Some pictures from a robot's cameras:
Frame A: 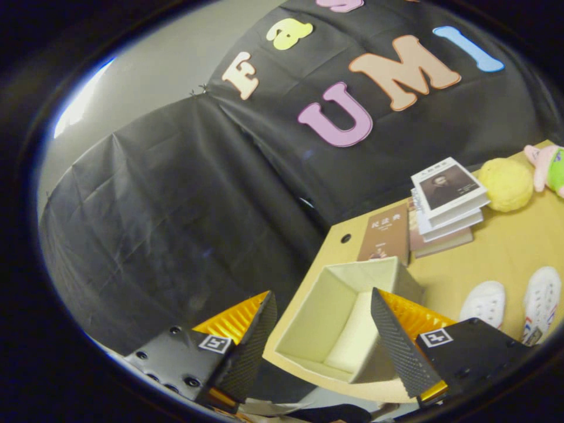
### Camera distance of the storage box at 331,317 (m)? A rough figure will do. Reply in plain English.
Measured from the camera, the storage box at 331,317 is 0.37 m away.

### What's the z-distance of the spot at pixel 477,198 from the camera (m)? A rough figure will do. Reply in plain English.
Seen from the camera, the spot at pixel 477,198 lies at a depth of 0.26 m.

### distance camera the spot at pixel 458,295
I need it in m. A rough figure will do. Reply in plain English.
Measured from the camera, the spot at pixel 458,295 is 0.23 m away.

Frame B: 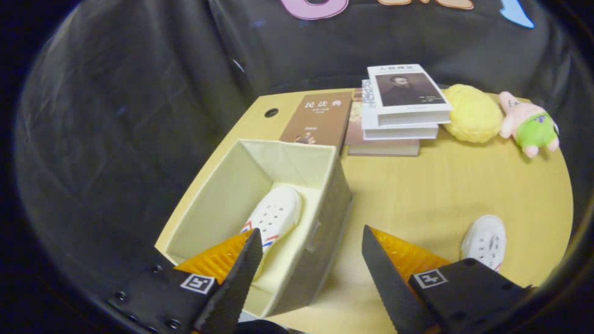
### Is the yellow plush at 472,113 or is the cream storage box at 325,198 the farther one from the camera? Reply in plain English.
Of the yellow plush at 472,113 and the cream storage box at 325,198, the one with the larger depth is the yellow plush.

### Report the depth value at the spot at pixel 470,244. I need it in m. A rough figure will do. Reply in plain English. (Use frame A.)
The photo places the spot at pixel 470,244 at a depth of 0.28 m.

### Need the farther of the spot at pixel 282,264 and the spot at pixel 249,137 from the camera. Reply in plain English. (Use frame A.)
From the camera's viewpoint, the farther of the spot at pixel 282,264 and the spot at pixel 249,137 is the spot at pixel 249,137.

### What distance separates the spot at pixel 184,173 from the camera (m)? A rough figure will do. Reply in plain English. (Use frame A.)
The distance from the camera to the spot at pixel 184,173 is 0.86 m.

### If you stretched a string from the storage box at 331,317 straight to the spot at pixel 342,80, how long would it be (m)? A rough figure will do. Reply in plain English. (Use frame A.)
Taking depth into account, the storage box at 331,317 and the spot at pixel 342,80 are 0.96 m apart.

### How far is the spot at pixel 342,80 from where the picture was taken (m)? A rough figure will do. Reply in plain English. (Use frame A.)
The spot at pixel 342,80 sits 0.60 m from the camera.

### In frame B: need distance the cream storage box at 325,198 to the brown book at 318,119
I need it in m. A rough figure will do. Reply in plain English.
Measured point to point, the cream storage box at 325,198 and the brown book at 318,119 are 0.35 m apart.

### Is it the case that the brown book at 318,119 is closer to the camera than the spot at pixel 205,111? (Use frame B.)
Yep

